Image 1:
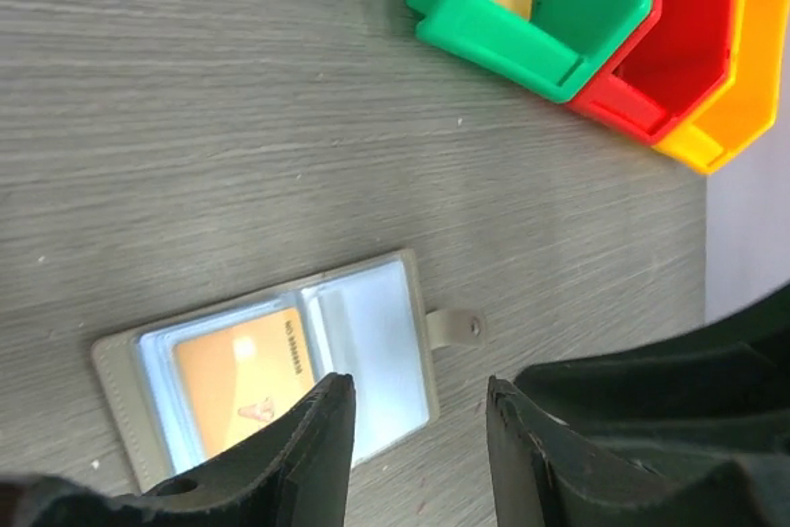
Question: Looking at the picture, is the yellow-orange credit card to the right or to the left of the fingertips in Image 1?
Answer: Left

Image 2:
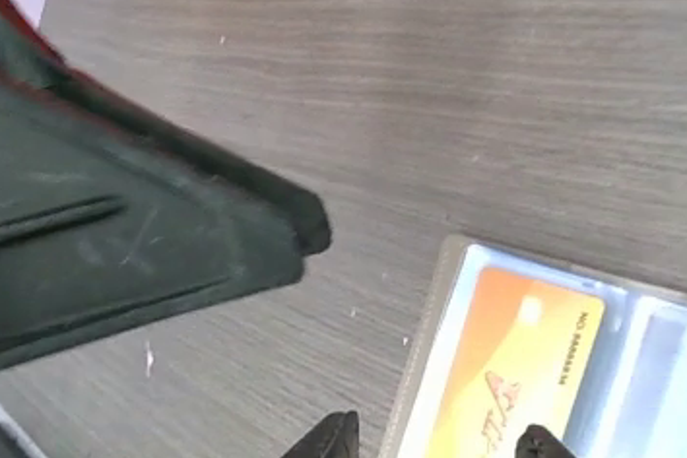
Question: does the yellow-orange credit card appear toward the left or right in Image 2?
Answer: Right

